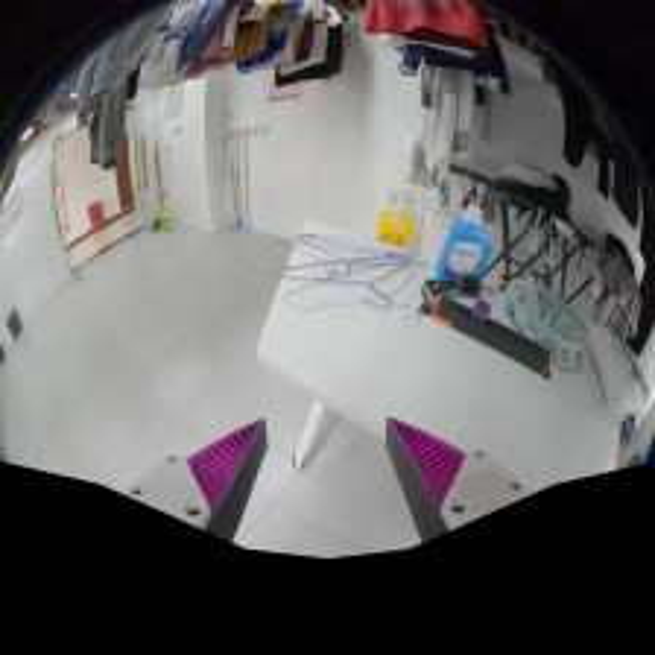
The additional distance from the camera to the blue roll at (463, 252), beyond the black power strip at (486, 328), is 5.3 in.
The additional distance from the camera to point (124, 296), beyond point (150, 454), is 30.9 in.
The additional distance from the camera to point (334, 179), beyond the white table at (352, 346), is 52.6 in.
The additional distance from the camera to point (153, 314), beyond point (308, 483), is 24.5 in.
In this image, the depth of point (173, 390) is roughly 46.0 in.
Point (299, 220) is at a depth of 85.8 in.
